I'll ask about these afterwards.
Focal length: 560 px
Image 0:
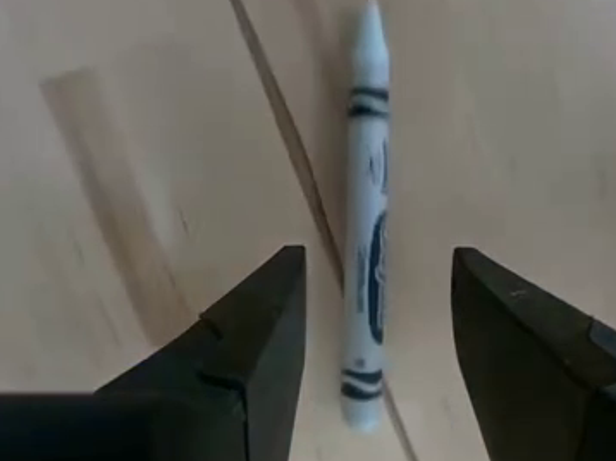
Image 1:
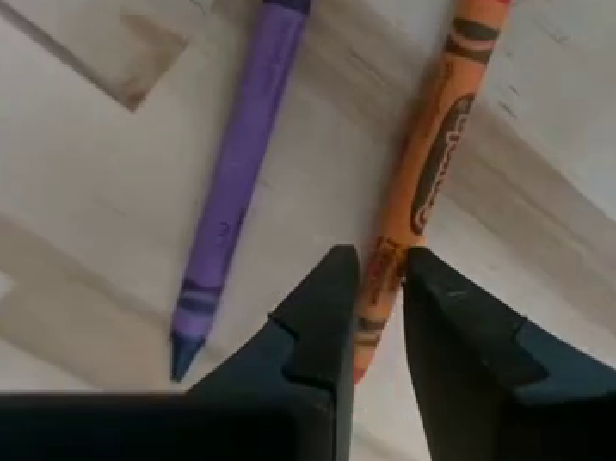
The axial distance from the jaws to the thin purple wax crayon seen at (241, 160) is 0.6 cm.
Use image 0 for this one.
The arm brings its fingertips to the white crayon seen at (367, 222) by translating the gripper 0.4 cm to the left, 0.6 cm up and 1.3 cm forward.
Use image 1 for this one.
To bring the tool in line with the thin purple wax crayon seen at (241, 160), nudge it left.
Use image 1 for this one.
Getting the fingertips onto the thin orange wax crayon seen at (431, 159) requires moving 0.7 cm to the right, 2.3 cm up and 0.4 cm forward.
